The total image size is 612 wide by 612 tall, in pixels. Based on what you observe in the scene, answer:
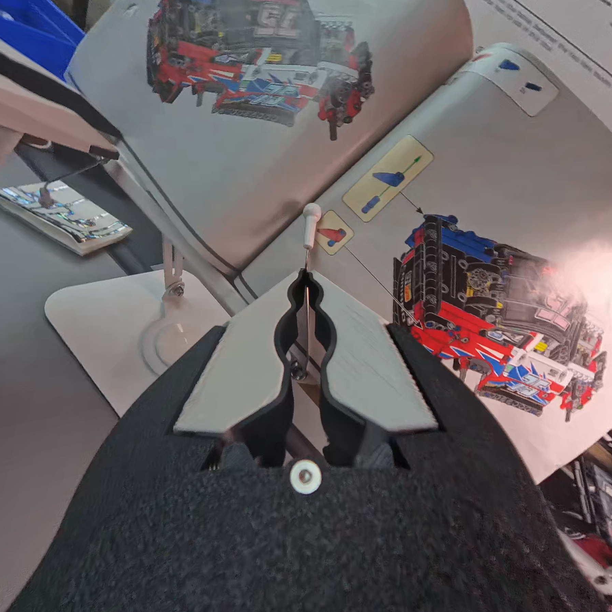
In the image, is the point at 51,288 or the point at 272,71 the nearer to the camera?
the point at 272,71

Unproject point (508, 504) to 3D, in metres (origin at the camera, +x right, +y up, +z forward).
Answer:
(0.038, -0.037, 0.052)

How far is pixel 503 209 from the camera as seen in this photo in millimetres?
137

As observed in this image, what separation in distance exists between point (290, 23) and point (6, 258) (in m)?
0.317

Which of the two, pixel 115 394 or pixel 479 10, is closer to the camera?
pixel 479 10

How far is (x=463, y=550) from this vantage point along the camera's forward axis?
0.143 feet

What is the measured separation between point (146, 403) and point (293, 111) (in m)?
0.159

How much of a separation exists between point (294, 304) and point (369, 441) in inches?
2.25

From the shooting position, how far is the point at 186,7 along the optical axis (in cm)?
17.7

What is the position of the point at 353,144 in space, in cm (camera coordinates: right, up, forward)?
(2.7, 9.2, 15.3)

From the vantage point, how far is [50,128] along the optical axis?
0.143 m

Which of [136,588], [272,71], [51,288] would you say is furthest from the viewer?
[51,288]

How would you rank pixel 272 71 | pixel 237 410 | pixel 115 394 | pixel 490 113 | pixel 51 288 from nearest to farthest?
pixel 237 410 < pixel 490 113 < pixel 272 71 < pixel 115 394 < pixel 51 288

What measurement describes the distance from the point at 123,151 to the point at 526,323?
10.36 inches

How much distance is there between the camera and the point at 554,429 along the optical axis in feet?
0.535

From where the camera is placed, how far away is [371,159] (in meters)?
0.150

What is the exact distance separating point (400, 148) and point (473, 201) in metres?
0.047

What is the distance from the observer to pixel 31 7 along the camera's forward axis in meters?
0.467

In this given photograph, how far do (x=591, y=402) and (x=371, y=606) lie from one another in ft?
0.640

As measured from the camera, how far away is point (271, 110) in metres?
0.153

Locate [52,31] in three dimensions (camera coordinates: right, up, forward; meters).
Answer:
(-0.444, 0.482, 0.472)

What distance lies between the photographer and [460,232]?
0.457 ft

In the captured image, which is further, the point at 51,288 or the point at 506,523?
the point at 51,288
